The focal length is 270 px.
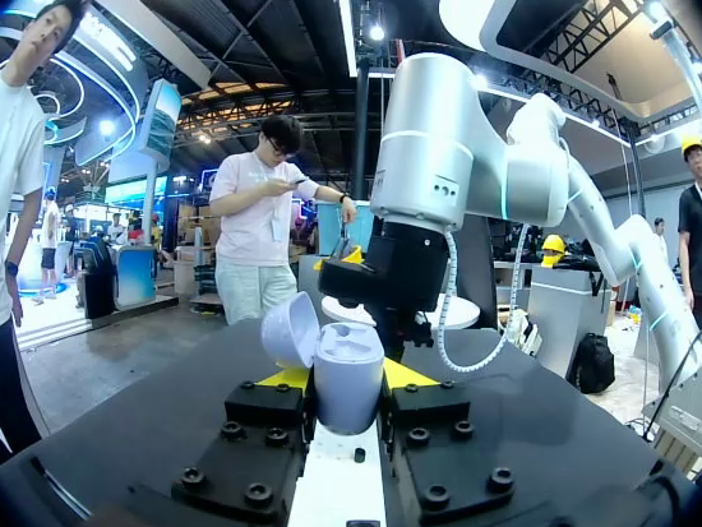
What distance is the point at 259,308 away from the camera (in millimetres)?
1115

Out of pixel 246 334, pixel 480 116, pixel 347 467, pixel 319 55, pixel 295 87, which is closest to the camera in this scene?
pixel 347 467

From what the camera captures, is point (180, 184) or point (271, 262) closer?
point (271, 262)

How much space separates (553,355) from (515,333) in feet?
2.410

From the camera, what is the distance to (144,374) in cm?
127.1

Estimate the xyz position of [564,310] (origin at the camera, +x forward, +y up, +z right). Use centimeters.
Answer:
(142.5, -33.8, 150.0)

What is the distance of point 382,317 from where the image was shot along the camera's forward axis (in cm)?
24.9

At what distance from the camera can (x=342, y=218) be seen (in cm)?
136.1

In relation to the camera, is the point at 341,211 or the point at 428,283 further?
the point at 341,211

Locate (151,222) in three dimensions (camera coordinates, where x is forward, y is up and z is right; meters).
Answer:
(2.846, 0.536, -2.672)

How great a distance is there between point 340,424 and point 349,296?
146 mm

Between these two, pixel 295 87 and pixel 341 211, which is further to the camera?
pixel 295 87

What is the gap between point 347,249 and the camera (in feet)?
4.502

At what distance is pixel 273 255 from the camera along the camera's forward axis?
114.0 cm

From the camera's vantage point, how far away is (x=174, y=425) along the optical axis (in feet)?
0.689

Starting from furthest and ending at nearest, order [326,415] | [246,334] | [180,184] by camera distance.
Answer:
[180,184] → [246,334] → [326,415]

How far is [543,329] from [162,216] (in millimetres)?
6648

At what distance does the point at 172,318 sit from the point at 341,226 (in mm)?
2456

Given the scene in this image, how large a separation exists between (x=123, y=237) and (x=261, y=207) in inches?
110.65

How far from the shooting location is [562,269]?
59.50 inches

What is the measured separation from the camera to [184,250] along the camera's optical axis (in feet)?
11.465

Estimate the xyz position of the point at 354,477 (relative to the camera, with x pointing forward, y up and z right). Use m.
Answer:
(0.180, -0.187, 0.004)

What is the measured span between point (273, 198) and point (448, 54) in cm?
325.3
